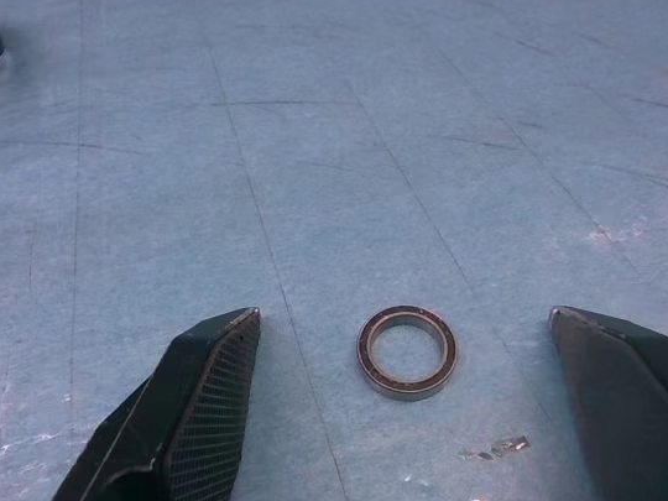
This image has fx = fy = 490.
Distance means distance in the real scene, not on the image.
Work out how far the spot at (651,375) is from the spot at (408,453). 45 mm
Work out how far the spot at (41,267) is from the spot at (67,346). 29 mm
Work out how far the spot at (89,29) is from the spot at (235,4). 69 mm
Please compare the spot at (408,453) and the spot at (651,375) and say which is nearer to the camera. the spot at (651,375)
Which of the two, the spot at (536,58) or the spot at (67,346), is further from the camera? the spot at (536,58)
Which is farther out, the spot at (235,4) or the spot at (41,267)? the spot at (235,4)
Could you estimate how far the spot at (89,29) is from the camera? 230 mm
